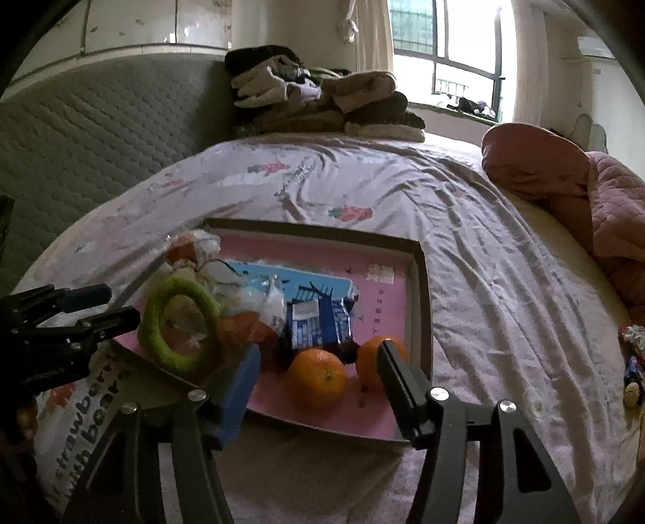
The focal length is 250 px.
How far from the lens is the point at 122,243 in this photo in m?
0.340

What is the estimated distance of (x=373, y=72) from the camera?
81.4cm

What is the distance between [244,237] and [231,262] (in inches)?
2.09

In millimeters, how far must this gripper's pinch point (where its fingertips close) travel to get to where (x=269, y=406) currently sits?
71

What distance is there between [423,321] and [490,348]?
3.07 inches

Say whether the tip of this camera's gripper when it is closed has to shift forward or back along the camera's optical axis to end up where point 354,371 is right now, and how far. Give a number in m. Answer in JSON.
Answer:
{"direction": "forward", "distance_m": 0.049}

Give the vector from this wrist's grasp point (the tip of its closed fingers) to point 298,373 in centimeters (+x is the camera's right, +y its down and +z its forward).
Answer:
(-1.5, 2.1, 1.9)

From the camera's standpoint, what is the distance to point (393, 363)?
9.6cm

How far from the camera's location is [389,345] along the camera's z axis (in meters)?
0.108

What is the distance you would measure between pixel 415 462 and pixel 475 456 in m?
0.048

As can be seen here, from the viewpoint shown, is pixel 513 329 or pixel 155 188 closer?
pixel 513 329

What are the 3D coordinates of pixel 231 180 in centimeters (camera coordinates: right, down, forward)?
(-20.2, -23.2, 50.7)

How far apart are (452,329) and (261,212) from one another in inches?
13.00

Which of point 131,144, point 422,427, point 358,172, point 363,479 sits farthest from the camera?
point 131,144

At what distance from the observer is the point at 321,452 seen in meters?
0.136

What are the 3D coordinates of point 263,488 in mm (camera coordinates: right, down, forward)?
(-36, 132, 114)

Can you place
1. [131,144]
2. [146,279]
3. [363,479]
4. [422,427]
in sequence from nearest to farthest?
[422,427]
[363,479]
[146,279]
[131,144]

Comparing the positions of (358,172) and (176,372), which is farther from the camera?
(358,172)

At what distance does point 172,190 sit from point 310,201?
0.366 m

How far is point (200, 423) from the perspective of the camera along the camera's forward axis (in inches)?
2.44

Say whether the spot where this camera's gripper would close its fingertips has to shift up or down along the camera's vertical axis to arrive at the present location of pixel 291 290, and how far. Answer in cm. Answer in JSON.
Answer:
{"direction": "up", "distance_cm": 2.8}

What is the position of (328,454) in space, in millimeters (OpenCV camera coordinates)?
(6, 113, 135)

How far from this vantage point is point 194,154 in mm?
902

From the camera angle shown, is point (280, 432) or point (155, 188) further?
point (155, 188)

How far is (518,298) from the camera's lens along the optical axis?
0.760 ft

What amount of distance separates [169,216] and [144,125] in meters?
0.630

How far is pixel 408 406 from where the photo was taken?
7.2cm
